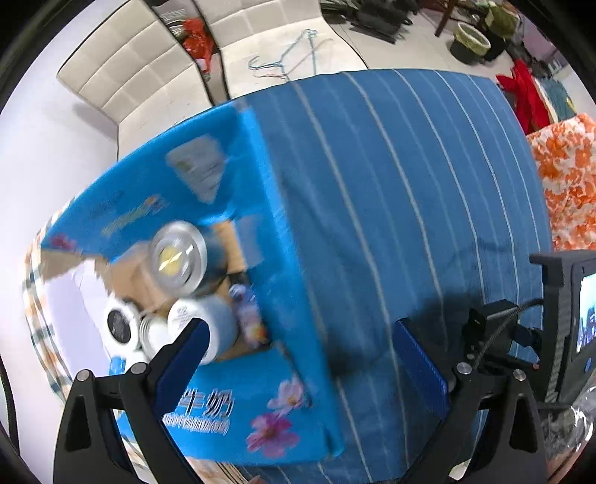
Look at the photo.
How far is pixel (316, 323) away from the box at (293, 292)? No need to be exact. (Use can't see it if it's out of view.)
0.12 m
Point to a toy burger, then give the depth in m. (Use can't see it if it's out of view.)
can't see it
